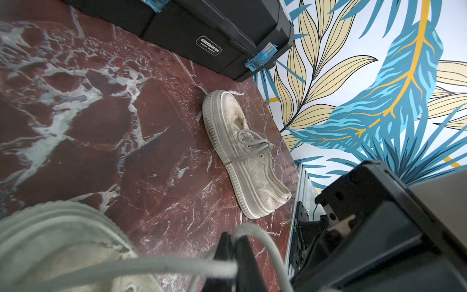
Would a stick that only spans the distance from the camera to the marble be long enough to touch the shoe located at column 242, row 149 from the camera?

No

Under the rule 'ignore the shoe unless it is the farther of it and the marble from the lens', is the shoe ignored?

No

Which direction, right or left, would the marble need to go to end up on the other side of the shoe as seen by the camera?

Right

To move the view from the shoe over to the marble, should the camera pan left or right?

Left

